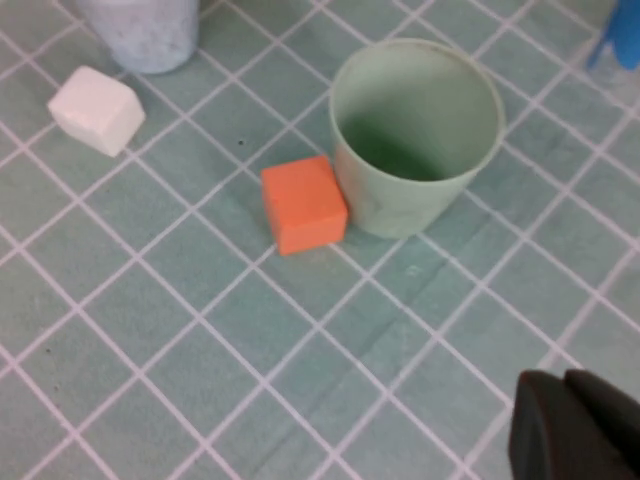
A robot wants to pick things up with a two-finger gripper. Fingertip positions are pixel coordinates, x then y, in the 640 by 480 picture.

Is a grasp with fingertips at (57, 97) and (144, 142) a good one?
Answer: Yes

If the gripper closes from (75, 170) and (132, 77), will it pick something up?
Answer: No

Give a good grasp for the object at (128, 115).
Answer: [[39, 93], [162, 146]]

